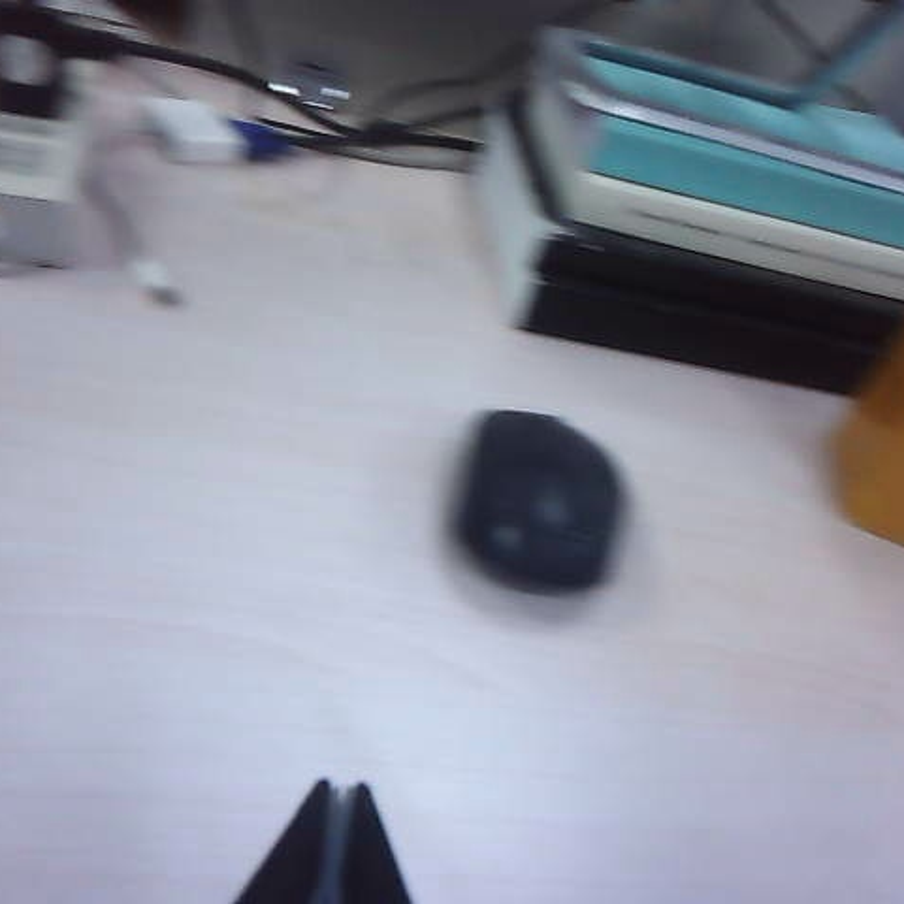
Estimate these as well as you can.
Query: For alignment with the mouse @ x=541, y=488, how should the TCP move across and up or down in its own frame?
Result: right: 4.7 cm; down: 7.2 cm
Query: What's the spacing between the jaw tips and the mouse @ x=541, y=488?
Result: ~20.4 cm
